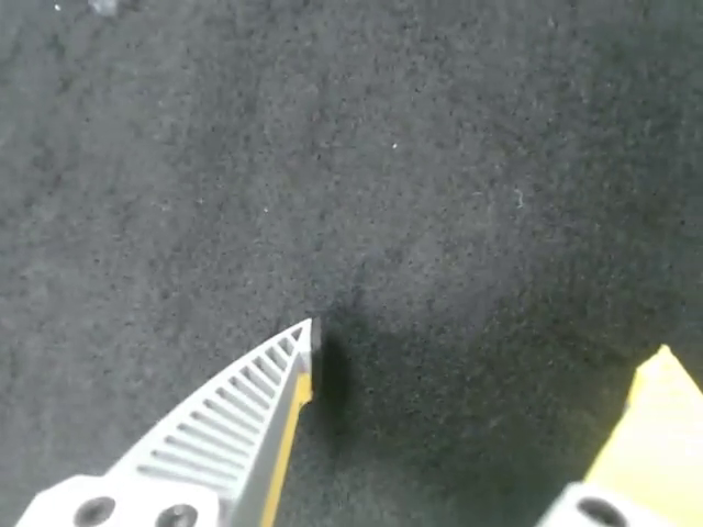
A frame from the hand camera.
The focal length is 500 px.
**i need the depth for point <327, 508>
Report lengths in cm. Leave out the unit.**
12.9

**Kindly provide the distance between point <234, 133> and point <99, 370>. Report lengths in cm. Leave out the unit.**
7.2

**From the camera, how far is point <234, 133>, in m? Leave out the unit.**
0.134

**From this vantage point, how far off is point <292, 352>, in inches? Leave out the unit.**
4.4

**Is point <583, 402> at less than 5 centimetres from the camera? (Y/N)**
N.

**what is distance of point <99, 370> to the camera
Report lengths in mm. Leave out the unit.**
132

